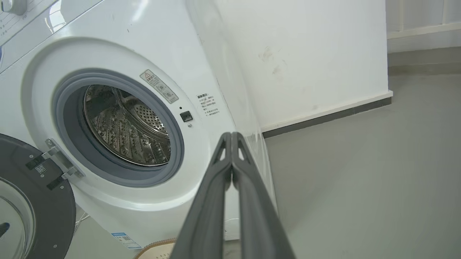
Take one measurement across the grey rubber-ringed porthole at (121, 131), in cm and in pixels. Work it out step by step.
Physical size ≈ 33.8 cm
Edge pixels: (60, 84), (175, 172)
Size in pixels = √((175 − 60)² + (172 − 84)²) = 145 px
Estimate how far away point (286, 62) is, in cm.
89.7
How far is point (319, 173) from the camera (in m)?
0.732
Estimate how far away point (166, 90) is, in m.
0.373
